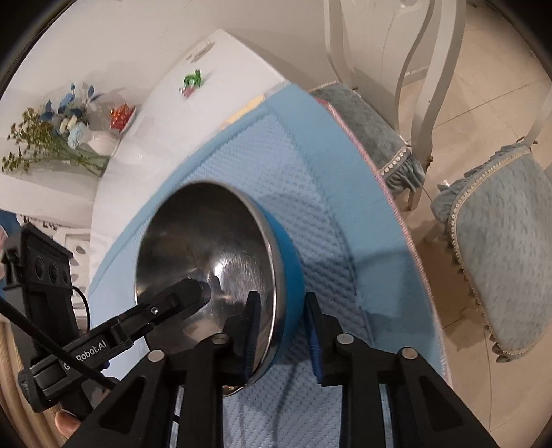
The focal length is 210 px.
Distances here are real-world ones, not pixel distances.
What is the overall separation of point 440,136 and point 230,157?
3.391 feet

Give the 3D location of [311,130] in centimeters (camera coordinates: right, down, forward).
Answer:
(2.6, -8.7, 14.5)

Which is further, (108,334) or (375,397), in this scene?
(108,334)

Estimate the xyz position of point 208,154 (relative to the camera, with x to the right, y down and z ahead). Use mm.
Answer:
(-73, -95, 204)

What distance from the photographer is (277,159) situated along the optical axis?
15.8cm

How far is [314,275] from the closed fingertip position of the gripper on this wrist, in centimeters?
2.7

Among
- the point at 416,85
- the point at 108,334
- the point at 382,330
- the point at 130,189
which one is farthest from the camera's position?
the point at 416,85

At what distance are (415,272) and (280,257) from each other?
0.080 m

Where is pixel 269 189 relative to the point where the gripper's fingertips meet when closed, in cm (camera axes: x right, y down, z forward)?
(-0.7, -7.7, 2.8)

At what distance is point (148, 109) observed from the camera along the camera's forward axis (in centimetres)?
44.7

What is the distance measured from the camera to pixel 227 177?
182mm

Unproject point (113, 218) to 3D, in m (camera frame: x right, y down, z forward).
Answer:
(-0.379, -0.059, 0.383)

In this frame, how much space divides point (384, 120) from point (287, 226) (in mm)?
489

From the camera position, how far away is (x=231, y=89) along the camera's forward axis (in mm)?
236

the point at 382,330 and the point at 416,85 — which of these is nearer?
the point at 382,330

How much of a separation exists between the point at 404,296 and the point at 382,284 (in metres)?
0.015

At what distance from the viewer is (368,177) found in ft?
0.397

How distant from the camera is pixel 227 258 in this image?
147 mm

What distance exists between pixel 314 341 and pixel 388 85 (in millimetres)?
481

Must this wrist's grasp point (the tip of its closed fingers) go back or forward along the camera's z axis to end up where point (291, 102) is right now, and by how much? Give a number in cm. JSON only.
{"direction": "forward", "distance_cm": 3.2}

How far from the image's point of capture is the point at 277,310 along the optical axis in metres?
0.076

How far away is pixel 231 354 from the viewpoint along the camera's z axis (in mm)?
71

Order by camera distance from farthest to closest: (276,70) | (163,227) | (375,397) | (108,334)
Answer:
(276,70) > (163,227) > (108,334) > (375,397)

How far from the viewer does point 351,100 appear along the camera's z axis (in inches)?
18.38

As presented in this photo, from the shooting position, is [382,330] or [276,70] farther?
[276,70]

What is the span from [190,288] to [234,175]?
0.338 ft

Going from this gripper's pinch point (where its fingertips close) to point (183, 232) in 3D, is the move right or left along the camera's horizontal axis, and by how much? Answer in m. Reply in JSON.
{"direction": "left", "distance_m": 0.067}
